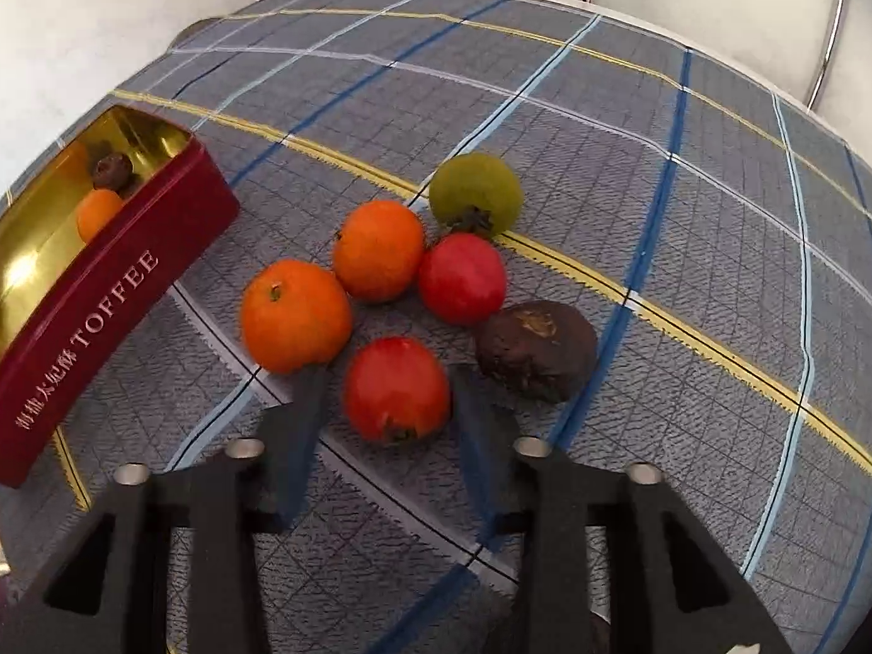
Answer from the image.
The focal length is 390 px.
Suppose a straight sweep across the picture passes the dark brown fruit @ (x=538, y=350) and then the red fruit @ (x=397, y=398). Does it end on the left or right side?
left
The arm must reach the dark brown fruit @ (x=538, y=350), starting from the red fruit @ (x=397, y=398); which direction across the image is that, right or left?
right
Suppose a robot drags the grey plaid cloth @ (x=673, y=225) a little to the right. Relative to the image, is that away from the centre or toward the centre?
away from the centre
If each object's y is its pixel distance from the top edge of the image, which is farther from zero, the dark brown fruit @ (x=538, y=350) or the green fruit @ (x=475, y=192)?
the dark brown fruit
